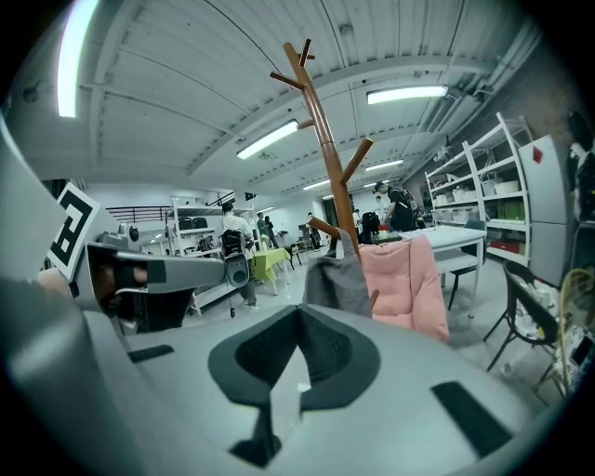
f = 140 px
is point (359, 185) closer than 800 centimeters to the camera yes
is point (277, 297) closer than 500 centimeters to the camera yes
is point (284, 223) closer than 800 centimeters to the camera yes
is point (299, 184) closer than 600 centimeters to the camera yes
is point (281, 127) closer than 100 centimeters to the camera no
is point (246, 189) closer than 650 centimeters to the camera yes
